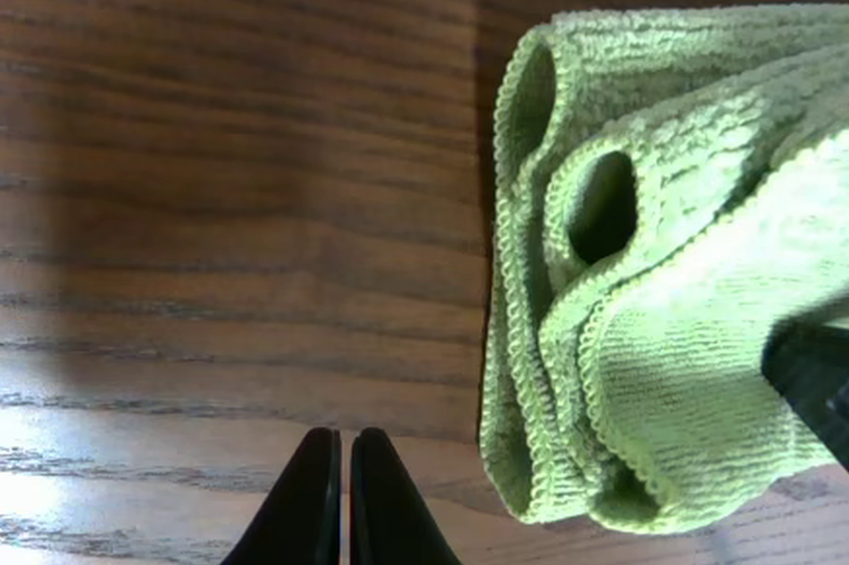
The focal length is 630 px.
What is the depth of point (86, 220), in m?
0.121
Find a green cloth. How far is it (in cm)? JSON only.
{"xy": [708, 216], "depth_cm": 12.3}
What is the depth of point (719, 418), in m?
0.150
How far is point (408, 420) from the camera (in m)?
0.148
